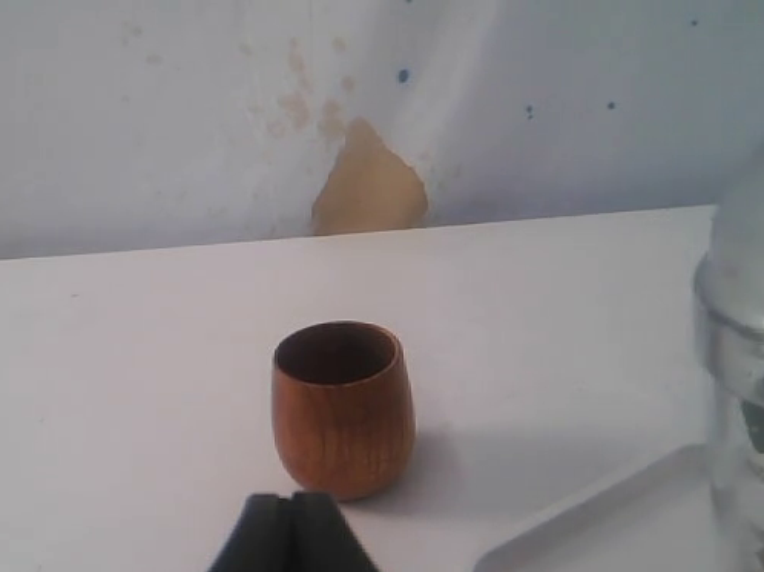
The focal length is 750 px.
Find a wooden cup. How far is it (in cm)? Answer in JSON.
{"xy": [342, 408], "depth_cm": 35.9}
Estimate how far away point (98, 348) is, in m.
0.582
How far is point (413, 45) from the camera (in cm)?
63.8
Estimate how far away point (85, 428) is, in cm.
48.9
